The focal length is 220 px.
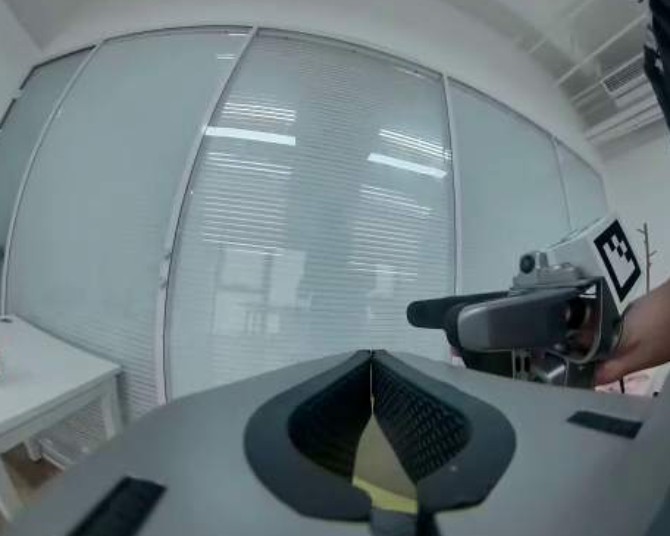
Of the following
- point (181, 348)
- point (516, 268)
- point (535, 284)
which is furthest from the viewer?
point (516, 268)

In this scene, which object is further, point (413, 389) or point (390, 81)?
point (390, 81)

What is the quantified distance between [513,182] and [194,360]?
172.3cm

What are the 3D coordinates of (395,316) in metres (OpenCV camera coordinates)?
(0.232, 0.192, 0.834)

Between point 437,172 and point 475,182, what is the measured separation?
9.05 inches

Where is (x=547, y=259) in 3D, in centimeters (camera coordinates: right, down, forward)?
(18.9, -0.3, 14.6)

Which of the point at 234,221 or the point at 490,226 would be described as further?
the point at 490,226

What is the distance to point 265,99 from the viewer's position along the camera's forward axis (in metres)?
0.797

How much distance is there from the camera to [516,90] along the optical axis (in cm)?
103.3

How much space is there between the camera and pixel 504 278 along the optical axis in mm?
905

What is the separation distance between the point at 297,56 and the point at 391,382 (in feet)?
4.378

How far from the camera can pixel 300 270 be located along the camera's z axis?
0.795m

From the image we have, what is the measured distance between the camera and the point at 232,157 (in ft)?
2.530

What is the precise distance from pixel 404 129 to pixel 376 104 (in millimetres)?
183

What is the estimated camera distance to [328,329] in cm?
80.1

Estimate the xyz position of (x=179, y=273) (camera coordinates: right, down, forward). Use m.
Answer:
(-0.549, 0.031, 0.731)

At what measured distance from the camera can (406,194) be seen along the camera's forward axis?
0.860 metres

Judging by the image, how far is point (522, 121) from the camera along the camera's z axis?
1012mm

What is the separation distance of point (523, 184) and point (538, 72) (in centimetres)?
168.0

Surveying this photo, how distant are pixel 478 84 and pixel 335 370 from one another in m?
1.771

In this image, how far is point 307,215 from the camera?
80.5 centimetres

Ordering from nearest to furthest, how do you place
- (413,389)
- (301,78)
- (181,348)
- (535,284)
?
(413,389), (535,284), (181,348), (301,78)

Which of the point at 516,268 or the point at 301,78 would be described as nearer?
the point at 301,78
